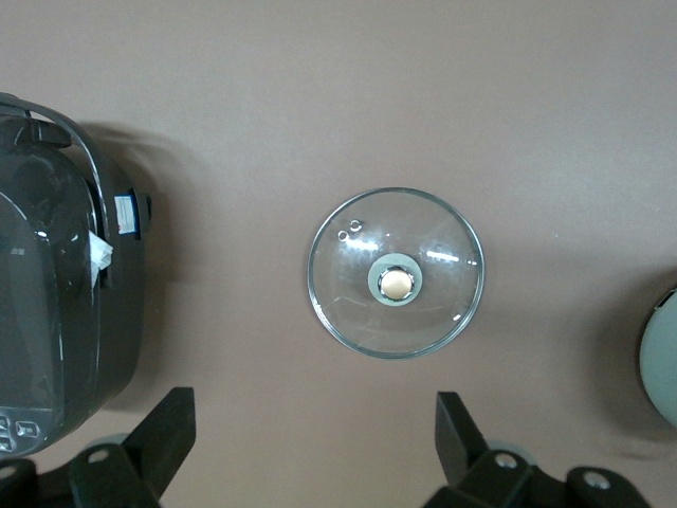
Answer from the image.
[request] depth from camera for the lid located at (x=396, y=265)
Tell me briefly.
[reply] It's roughly 52.7 cm from the lens.
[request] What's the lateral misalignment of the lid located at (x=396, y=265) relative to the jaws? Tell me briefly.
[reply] 7.9 cm right, roughly.
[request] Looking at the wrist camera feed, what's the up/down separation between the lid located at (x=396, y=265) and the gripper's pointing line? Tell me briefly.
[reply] Target offset 2.2 cm up.
